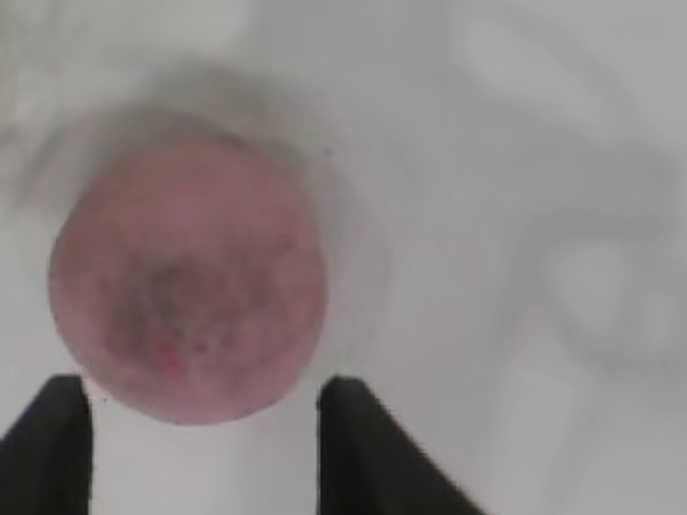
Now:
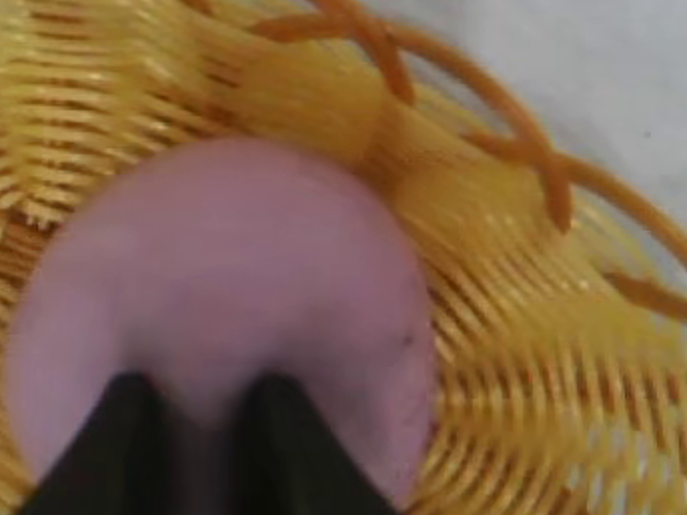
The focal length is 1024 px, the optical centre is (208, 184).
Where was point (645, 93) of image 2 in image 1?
out of view
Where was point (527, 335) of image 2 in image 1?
out of view
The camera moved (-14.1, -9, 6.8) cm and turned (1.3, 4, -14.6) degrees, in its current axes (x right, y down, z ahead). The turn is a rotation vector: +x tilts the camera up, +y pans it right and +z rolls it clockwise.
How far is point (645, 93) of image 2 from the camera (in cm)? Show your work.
Same point in image 1: out of view, so can't triangulate
Depth ≈ 15.6 cm
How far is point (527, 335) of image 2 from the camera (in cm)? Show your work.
Same point in image 1: out of view, so can't triangulate
Depth ≈ 14.5 cm
